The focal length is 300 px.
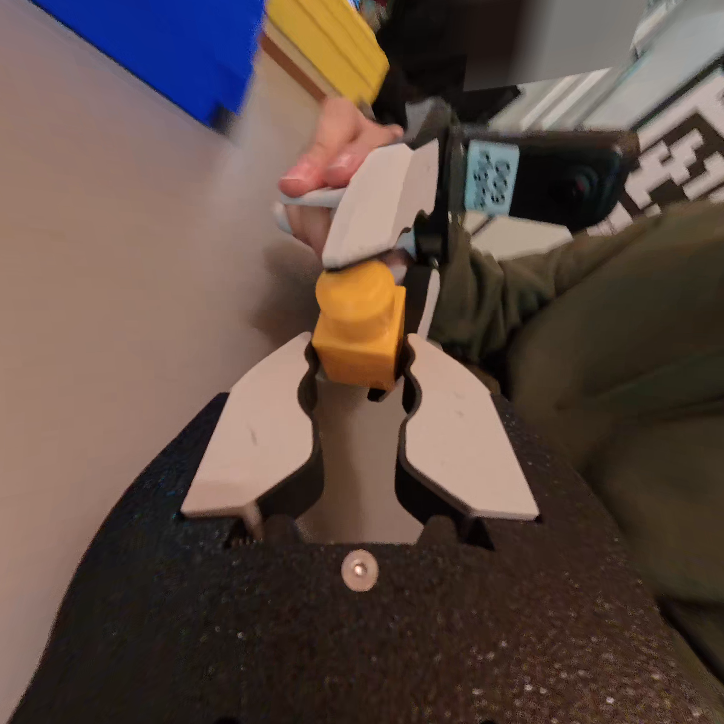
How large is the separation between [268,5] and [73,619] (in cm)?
83.2

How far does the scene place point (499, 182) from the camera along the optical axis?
0.18 m

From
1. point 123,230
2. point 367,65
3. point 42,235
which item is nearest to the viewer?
point 42,235

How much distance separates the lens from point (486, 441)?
7.6cm

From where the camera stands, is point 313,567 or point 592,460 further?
point 592,460

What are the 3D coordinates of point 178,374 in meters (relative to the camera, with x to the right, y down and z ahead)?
(-0.093, 0.006, 0.154)

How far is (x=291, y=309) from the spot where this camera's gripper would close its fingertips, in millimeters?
110

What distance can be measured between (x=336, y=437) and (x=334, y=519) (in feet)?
0.16

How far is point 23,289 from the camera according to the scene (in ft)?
0.42

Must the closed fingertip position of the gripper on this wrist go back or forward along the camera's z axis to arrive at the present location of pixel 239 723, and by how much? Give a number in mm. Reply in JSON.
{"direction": "back", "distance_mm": 107}

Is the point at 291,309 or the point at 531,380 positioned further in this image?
the point at 531,380

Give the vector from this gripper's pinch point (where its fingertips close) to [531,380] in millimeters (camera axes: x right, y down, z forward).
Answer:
(193, 32, 203)

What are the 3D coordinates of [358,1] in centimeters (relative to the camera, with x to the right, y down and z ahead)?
(-1.7, -192.0, 161.8)

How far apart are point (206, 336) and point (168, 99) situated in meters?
0.24

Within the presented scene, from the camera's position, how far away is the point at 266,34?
48.6 centimetres

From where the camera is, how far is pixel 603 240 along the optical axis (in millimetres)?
359

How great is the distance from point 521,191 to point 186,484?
0.21 meters

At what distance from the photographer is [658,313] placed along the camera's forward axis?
11.62 inches

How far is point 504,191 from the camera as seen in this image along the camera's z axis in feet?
0.60

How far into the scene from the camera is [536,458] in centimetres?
7.2

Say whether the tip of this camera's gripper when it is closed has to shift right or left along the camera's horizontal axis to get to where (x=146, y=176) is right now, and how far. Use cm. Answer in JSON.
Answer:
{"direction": "left", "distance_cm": 14.3}

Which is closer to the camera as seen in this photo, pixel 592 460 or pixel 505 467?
pixel 505 467

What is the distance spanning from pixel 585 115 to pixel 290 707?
4.11 metres

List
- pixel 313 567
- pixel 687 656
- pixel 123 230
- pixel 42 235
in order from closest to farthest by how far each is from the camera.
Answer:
pixel 313 567 < pixel 42 235 < pixel 123 230 < pixel 687 656

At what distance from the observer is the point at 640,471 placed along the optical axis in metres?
0.27

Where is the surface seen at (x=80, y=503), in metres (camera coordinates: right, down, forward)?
(-0.101, 0.050, 0.108)

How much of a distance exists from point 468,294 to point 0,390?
0.36 m
